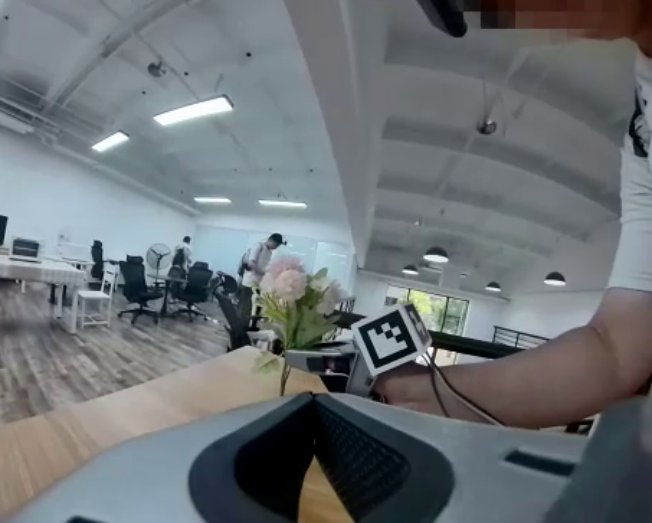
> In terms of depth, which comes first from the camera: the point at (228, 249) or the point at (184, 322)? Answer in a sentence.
Looking at the point at (228, 249) and the point at (184, 322), the camera sits closer to the point at (184, 322).
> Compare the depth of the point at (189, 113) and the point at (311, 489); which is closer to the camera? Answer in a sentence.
In the comparison between the point at (189, 113) and the point at (311, 489), the closer to the camera is the point at (311, 489).
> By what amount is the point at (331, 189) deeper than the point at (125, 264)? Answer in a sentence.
The distance from the camera to the point at (331, 189) exceeds that to the point at (125, 264) by 2.64m.
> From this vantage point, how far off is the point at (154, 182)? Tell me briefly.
The point at (154, 182) is at a depth of 4.48m.
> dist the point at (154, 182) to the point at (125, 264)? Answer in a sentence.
The estimated distance from the point at (125, 264) to the point at (154, 182) is 2.94m.
